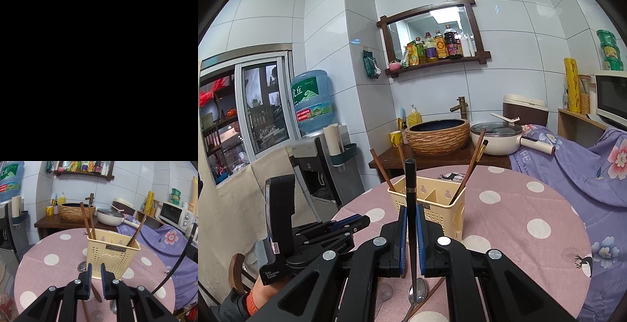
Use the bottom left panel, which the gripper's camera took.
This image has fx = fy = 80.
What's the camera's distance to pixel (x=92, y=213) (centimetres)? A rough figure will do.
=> about 78 cm
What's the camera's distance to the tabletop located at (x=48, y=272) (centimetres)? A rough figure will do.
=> about 25 cm
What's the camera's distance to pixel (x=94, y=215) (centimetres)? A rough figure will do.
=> about 105 cm
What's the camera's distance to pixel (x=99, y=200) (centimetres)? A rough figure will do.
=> about 104 cm
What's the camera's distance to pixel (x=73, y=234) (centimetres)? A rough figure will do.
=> about 52 cm
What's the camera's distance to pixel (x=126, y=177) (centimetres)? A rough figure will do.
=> about 89 cm
